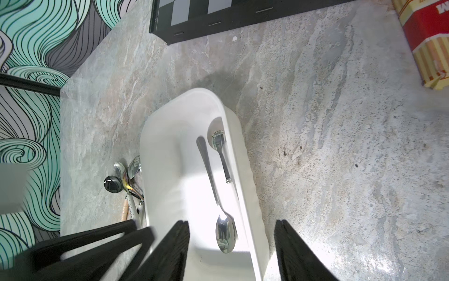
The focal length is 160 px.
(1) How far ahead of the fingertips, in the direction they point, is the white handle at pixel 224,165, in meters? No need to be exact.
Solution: 0.13 m
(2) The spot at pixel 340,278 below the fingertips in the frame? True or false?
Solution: True
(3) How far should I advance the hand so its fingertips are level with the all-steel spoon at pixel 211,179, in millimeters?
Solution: 129 mm
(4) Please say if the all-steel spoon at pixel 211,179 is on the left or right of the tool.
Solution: Left
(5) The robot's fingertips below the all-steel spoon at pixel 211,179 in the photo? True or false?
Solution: True
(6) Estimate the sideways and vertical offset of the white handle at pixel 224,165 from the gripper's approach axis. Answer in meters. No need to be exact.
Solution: Left: 0.01 m / down: 0.05 m
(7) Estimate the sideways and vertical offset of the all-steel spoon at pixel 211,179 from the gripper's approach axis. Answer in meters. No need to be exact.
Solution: Left: 0.03 m / down: 0.07 m
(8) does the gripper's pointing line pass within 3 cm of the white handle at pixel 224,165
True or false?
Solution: False
